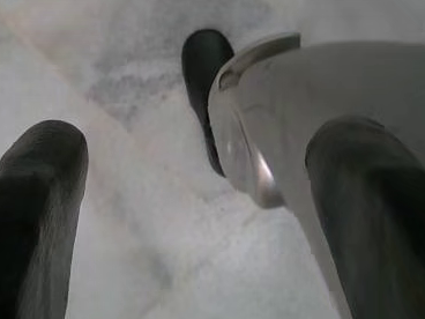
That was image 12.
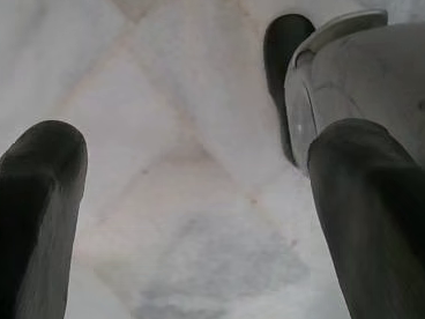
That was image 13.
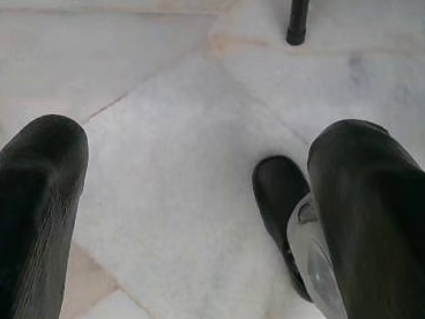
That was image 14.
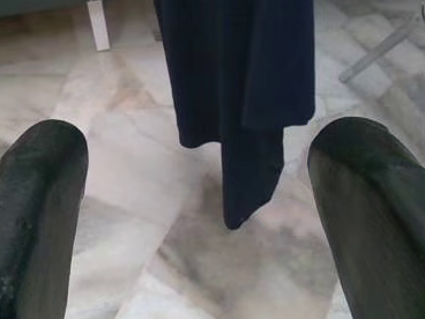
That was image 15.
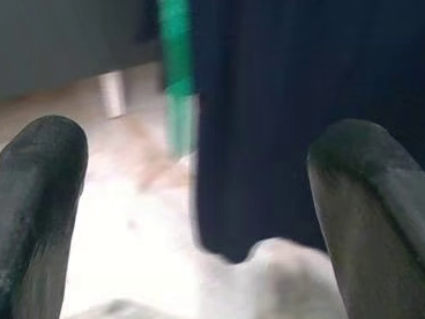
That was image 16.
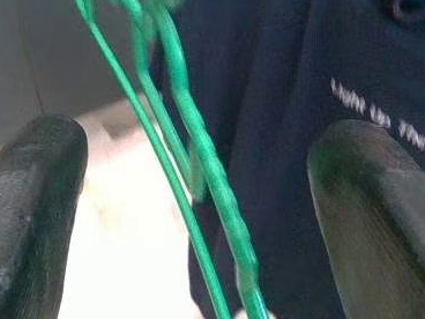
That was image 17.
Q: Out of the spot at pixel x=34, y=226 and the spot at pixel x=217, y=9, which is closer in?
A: The spot at pixel x=34, y=226
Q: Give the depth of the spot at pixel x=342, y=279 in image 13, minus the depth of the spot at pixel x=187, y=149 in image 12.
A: -0.500 m
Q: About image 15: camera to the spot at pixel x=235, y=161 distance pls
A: About 0.669 m
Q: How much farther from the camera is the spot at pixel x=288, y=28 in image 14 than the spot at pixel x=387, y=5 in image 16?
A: 0.181 m
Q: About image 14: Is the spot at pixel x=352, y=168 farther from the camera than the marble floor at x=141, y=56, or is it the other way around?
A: The marble floor at x=141, y=56
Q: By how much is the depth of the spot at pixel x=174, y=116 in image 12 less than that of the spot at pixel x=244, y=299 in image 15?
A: 0.235 m
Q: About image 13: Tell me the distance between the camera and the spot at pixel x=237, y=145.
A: About 0.596 m
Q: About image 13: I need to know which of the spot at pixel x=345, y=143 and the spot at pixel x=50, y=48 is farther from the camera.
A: The spot at pixel x=50, y=48
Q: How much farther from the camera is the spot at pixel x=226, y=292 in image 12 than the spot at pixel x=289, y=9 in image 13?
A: 0.095 m
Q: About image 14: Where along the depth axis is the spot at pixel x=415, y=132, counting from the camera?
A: About 0.614 m
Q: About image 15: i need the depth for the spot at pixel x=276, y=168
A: About 0.700 m
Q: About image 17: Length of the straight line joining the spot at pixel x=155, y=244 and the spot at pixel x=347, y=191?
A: About 0.879 m
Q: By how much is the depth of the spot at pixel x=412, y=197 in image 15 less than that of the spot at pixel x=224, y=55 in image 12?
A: 0.480 m
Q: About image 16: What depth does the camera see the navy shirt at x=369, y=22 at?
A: About 0.420 m
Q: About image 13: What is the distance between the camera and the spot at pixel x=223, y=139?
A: About 0.595 m
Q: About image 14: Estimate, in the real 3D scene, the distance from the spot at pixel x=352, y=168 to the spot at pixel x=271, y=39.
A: About 0.544 m
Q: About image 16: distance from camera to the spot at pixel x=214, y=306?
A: About 0.847 m
